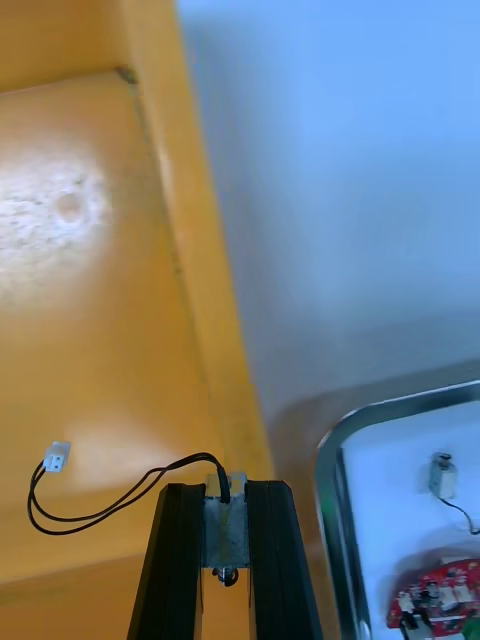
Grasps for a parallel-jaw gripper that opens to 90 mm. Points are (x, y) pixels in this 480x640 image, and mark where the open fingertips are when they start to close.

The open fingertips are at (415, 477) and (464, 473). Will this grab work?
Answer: Yes

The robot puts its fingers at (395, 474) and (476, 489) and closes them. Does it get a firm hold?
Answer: Yes

